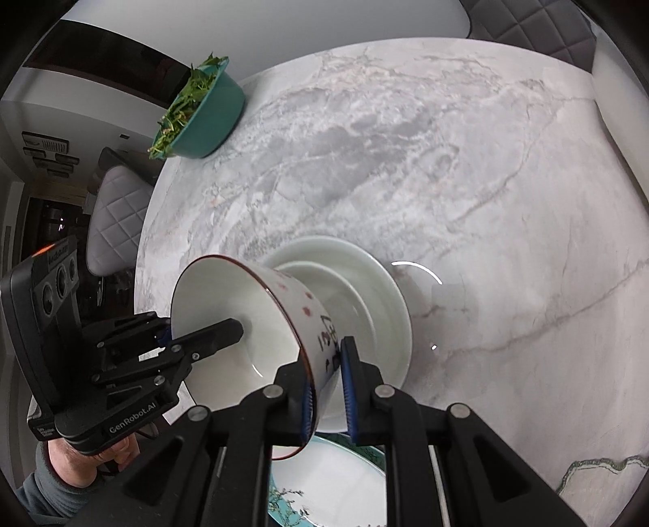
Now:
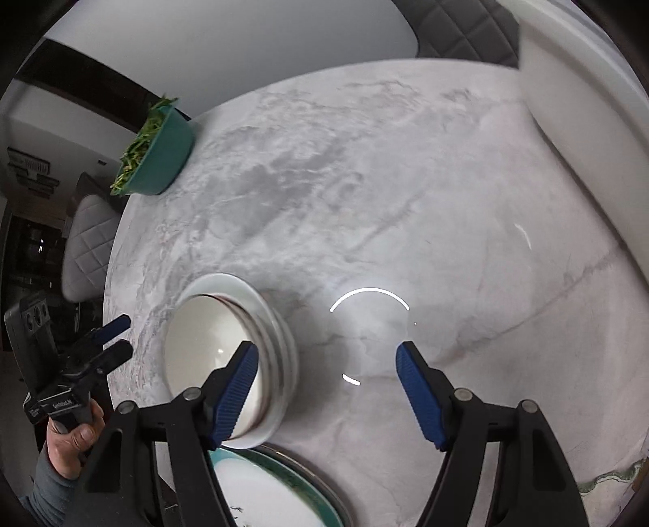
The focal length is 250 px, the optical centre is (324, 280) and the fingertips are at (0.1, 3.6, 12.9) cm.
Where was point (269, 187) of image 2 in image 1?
[353, 149]
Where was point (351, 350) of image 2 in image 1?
[453, 322]
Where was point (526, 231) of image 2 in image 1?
[598, 222]
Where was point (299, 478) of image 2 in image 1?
[383, 457]
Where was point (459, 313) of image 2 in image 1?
[548, 291]
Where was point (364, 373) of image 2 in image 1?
[463, 345]
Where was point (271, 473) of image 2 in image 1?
[353, 452]
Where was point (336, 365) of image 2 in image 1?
[436, 337]
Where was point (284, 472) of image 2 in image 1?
[365, 451]
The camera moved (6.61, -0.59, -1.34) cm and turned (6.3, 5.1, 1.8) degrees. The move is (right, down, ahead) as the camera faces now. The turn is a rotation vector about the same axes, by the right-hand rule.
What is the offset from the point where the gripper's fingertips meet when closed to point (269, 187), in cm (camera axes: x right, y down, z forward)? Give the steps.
Same point in image 1: (353, 149)
Lens distortion: too large to triangulate
Estimated depth ≈ 26.1 cm
Right of the camera ≈ -6.1 cm
Down from the camera ≈ -10.5 cm
Offset = (right, down, depth) - fingertips = (-6.1, -10.5, 26.1) - (0.1, 3.6, 12.9) = (-6.2, -14.1, 13.2) cm
If I closed now, would that point be between the fingertips? no
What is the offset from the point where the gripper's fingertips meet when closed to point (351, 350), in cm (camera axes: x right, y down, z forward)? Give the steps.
Same point in image 1: (453, 322)
Lens distortion: too large to triangulate
Estimated depth ≈ 19.6 cm
Right of the camera ≈ 2.2 cm
Down from the camera ≈ 5.7 cm
Offset = (right, down, depth) - fingertips = (2.2, 5.7, 19.6) - (0.1, 3.6, 12.9) = (2.1, 2.1, 6.7) cm
If I closed now, would that point be between the fingertips? no
